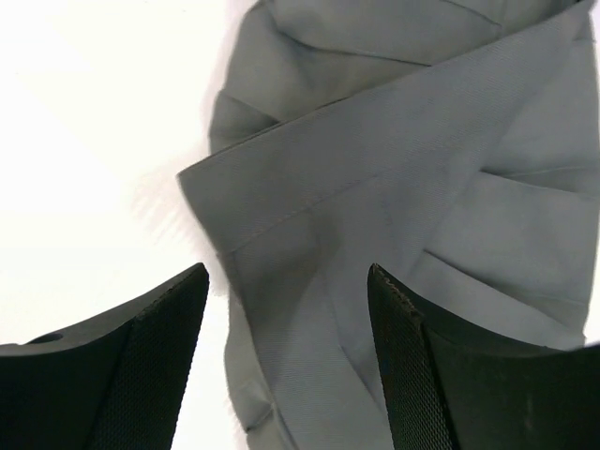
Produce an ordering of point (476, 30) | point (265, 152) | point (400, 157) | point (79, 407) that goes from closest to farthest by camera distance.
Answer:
1. point (79, 407)
2. point (265, 152)
3. point (400, 157)
4. point (476, 30)

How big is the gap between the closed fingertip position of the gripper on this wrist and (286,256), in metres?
0.023

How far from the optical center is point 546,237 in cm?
22.5

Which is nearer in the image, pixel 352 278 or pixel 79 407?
pixel 79 407

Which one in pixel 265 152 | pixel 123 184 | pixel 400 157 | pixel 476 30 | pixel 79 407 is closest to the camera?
pixel 79 407

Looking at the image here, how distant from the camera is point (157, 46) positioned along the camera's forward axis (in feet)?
0.716

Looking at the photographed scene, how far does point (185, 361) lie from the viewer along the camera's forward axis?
0.120 m

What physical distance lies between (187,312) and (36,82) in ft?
0.617

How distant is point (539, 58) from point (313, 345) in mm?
183

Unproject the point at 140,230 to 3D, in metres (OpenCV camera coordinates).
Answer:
(-0.097, 0.001, 0.222)

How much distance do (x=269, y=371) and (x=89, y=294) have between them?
0.124m

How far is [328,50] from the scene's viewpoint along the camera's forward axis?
0.193 metres

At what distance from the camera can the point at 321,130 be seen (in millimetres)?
161

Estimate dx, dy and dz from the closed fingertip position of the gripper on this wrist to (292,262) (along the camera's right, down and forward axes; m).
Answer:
(0.002, -0.001, 0.024)

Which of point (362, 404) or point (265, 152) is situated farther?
point (362, 404)

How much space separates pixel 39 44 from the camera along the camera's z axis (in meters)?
0.213

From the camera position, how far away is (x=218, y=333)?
229mm

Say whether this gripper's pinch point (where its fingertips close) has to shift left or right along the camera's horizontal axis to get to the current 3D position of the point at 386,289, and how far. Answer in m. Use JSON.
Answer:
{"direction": "right", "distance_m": 0.033}

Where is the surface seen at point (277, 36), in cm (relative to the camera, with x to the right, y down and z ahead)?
(-1.2, -10.5, 19.9)

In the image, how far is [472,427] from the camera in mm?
63

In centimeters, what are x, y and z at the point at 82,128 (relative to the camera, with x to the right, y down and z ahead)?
(-13.0, -5.9, 21.7)

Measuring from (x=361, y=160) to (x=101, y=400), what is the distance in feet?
0.451

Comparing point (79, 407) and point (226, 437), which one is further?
point (226, 437)

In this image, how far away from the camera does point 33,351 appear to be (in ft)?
0.204

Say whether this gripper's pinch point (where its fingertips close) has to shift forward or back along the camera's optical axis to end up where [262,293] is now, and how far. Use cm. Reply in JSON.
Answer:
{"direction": "forward", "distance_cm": 2.0}

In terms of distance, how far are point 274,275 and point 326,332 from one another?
0.047 m

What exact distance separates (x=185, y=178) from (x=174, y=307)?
58 millimetres
